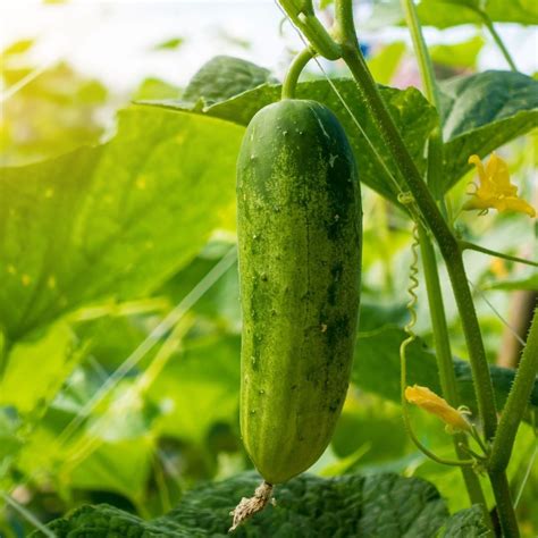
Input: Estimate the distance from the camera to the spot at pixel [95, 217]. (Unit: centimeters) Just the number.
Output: 84.0
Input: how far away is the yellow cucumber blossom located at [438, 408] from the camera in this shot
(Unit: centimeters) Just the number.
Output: 58.9
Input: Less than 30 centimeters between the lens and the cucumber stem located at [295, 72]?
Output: no
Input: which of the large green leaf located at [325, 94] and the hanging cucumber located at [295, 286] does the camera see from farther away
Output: large green leaf
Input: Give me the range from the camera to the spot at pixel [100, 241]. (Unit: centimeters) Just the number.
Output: 84.8
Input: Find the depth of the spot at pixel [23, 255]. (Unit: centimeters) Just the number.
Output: 82.7
